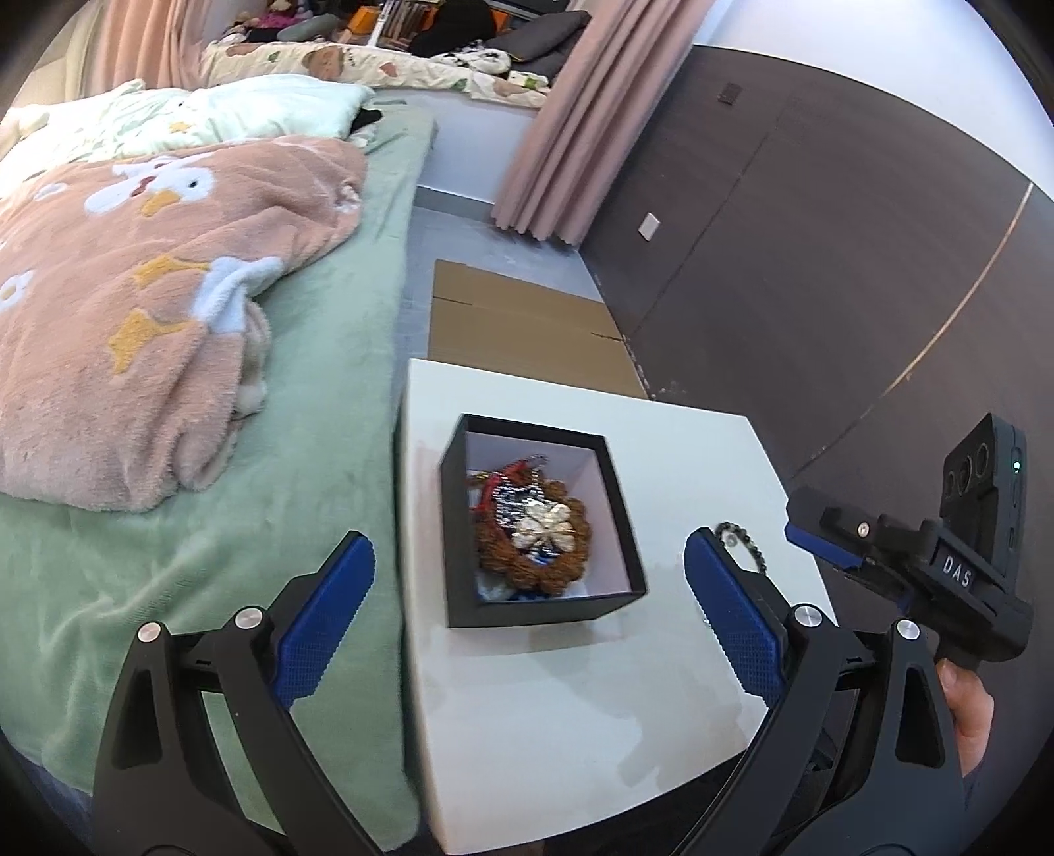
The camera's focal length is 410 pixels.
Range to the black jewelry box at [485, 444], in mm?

Roughly 264 mm.

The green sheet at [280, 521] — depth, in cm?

Roughly 21.2 cm.

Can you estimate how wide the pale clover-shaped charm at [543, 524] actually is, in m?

Roughly 0.036 m.

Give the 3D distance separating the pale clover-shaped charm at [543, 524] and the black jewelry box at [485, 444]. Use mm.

Roughly 65 mm.

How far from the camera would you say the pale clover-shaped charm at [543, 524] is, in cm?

Roughly 24.7 cm.

